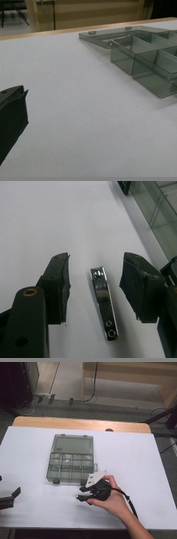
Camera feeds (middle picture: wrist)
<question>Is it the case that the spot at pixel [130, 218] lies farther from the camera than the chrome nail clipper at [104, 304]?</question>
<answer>Yes</answer>
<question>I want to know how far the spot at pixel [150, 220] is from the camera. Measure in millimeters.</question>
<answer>149 millimeters</answer>
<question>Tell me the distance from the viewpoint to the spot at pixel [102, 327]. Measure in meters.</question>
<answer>0.126 meters</answer>
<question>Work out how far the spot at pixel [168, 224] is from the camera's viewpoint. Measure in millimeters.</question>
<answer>120 millimeters</answer>
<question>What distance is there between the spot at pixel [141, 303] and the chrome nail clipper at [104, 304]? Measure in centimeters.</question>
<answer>4.7 centimeters</answer>
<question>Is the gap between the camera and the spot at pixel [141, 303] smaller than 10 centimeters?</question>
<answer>Yes</answer>
